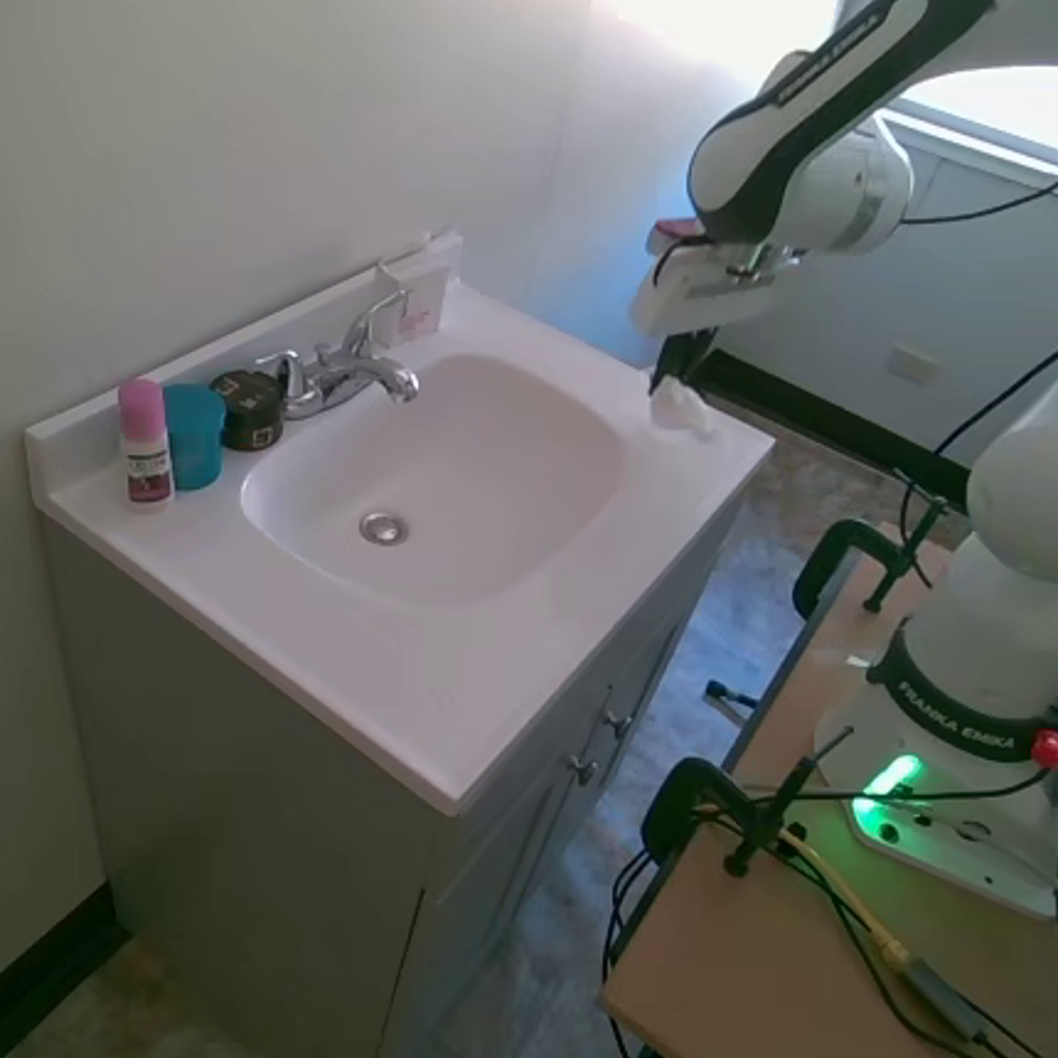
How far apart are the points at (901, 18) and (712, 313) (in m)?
0.339
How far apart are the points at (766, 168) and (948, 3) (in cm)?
14.6
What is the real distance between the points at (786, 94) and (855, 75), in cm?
5.5
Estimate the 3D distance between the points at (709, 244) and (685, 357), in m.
0.131
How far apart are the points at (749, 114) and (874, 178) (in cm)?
11.4
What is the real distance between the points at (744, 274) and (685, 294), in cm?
6.2
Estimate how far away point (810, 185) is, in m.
0.720
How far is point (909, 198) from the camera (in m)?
0.754
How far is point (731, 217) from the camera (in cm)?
73.4
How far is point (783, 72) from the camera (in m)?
0.792
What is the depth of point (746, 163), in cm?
71.2
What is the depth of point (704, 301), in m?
0.908
